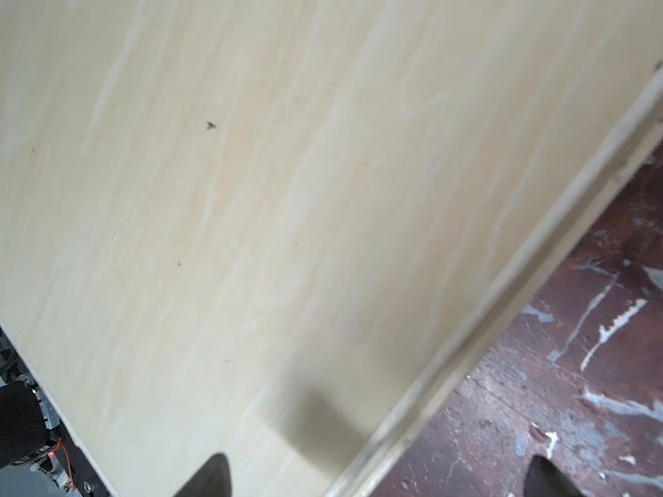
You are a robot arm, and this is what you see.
fingertip offset to the pale rectangular plywood board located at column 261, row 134 - Left 1.2 inches, up 2.6 inches and forward 1.7 inches.
